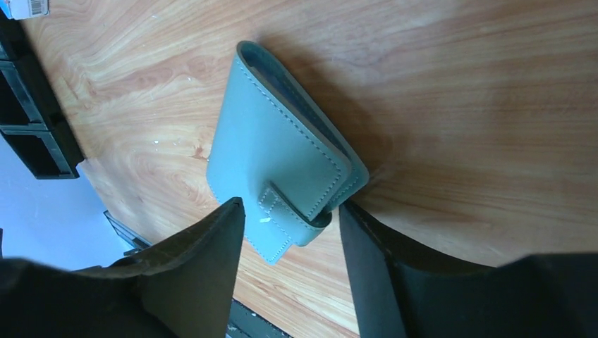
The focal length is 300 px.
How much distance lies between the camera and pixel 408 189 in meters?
0.120

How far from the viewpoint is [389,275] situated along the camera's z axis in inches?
2.62

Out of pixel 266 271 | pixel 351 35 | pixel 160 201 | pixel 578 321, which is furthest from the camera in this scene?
pixel 160 201

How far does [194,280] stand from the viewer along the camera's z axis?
66mm

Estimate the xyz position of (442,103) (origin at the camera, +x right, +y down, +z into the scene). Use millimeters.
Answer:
(46, -20, 95)

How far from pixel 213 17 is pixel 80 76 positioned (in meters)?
0.281

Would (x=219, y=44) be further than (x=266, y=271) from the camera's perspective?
No

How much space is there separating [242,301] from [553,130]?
0.343m

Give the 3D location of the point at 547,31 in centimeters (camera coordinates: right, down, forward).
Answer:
(6.0, -3.2, 7.1)

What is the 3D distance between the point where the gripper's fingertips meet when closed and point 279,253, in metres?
0.031

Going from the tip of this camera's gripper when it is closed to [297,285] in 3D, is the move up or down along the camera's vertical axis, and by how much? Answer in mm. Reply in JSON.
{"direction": "down", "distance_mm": 73}

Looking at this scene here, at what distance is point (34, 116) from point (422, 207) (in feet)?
1.854

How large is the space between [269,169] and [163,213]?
0.306 meters

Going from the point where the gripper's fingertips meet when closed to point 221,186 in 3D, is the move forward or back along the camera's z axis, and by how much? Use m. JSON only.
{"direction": "forward", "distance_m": 0.025}

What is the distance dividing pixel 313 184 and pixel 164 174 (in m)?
0.240

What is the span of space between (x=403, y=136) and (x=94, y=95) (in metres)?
0.355

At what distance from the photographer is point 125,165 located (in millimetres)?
395

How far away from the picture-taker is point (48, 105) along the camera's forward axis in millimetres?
459

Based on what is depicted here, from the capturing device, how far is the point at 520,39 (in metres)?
0.075

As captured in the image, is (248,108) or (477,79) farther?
(248,108)

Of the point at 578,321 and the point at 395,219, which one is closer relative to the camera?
the point at 578,321

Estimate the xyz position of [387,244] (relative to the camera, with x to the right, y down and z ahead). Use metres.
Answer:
(0.026, 0.022, 0.085)

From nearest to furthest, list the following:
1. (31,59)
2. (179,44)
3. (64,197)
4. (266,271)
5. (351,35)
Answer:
(351,35) → (179,44) → (266,271) → (31,59) → (64,197)

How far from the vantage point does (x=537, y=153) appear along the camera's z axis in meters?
0.085

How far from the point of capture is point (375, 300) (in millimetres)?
79

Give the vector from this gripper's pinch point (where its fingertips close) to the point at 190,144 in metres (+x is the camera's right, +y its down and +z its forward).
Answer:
(-0.076, -0.036, 0.084)

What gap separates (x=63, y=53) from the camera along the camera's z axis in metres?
0.337
